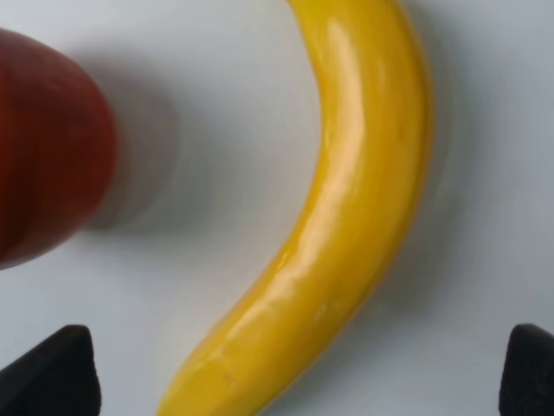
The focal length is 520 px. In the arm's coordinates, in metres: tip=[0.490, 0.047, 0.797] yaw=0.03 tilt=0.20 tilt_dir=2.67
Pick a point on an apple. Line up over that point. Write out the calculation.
Apple: pixel (43, 147)
Going straight down, the gripper lands at: (314, 268)
Offset right in the picture ≈ -0.076 m
Offset up in the picture ≈ 0.038 m
Picture right, in the arm's axes = (cos(yaw), sin(yaw)) = (cos(0.03), sin(0.03)) = (1.000, 0.030)
Picture up, in the arm's axes = (-sin(yaw), cos(yaw)) = (-0.030, 1.000)
Move = offset right * picture right + offset up * picture up = -0.076 * (1.000, 0.030) + 0.038 * (-0.030, 1.000) = (-0.077, 0.036) m
Target = tip + move = (0.490, 0.047) + (-0.077, 0.036) = (0.413, 0.083) m
Length of the move = sqrt((-0.077)^2 + 0.036^2) = 0.085 m
Lined up already (within 0.02 m)? 0.085 >= 0.02, so no
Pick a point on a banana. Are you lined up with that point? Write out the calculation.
Banana: pixel (346, 217)
Going straight down, the gripper lands at: (314, 268)
Offset right in the picture ≈ 0.010 m
Offset up in the picture ≈ 0.017 m
Picture right, in the arm's axes = (cos(yaw), sin(yaw)) = (cos(0.03), sin(0.03)) = (1.000, 0.030)
Picture up, in the arm's axes = (-sin(yaw), cos(yaw)) = (-0.030, 1.000)
Move = offset right * picture right + offset up * picture up = 0.010 * (1.000, 0.030) + 0.017 * (-0.030, 1.000) = (0.009, 0.017) m
Target = tip + move = (0.490, 0.047) + (0.009, 0.017) = (0.499, 0.064) m
Length of the move = sqrt(0.009^2 + 0.017^2) = 0.019 m
Lined up (within 0.02 m)? 0.019 < 0.02, so yes
